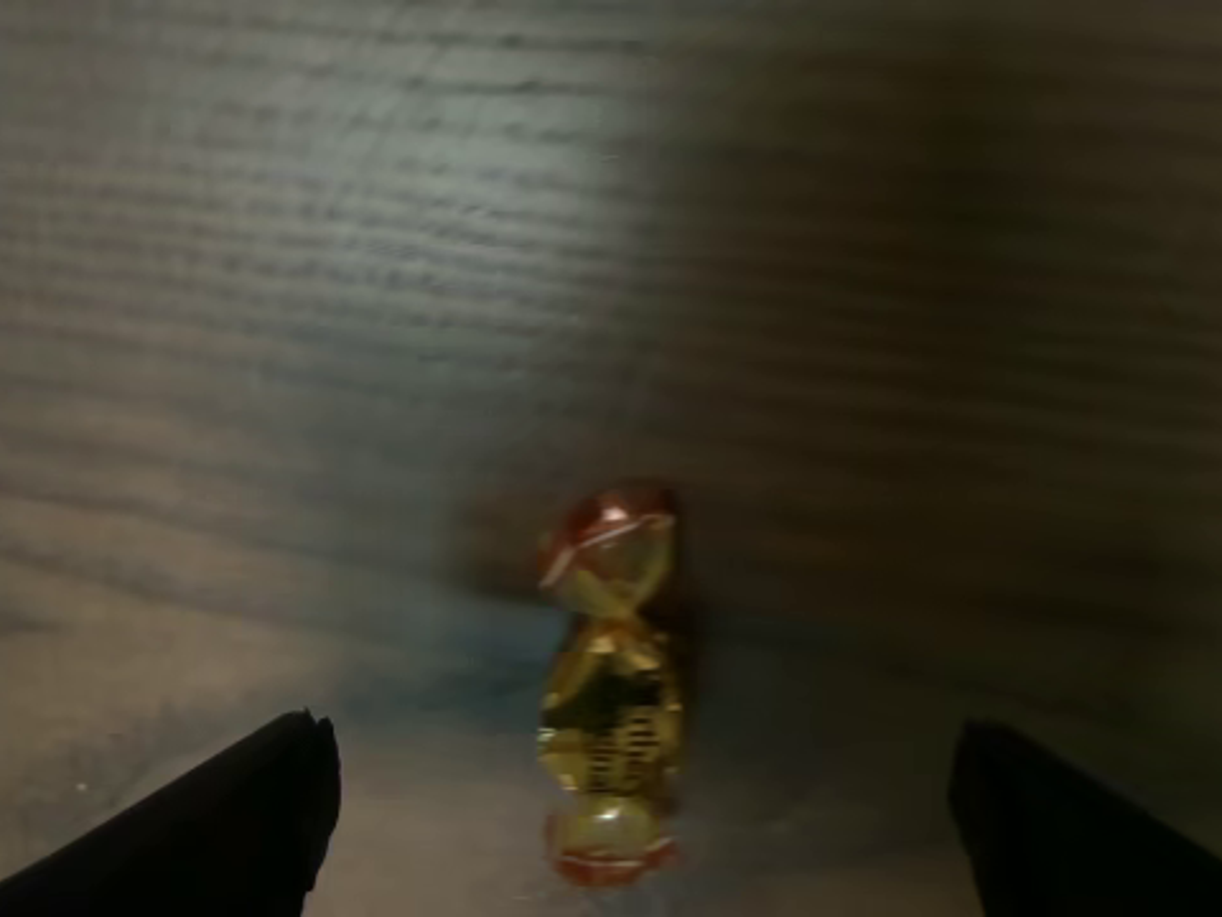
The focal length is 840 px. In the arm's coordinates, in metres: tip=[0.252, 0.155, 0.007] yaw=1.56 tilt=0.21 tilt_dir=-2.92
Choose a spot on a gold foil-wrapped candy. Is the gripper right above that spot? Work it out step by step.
Gold foil-wrapped candy: pixel (612, 694)
Where the gripper would land: (664, 657)
Gap right in the image ~ -0.007 m
Gap up in the image ~ -0.005 m
Image right, in the arm's axes = (cos(yaw), sin(yaw)) = (cos(1.56), sin(1.56)) = (0.011, 1.000)
Image up, in the arm's axes = (-sin(yaw), cos(yaw)) = (-1.000, 0.011)
Move = gap right * image right + gap up * image up = -0.007 * (0.011, 1.000) + (-0.005) * (-1.000, 0.011) = (0.005, -0.007) m
New position = tip + move = (0.252, 0.155) + (0.005, -0.007) = (0.257, 0.148) m
Length of the move = sqrt(0.005**2 + (-0.007)**2) = 0.009 m
Lined up (within 0.02 m)? 0.009 < 0.02, so yes
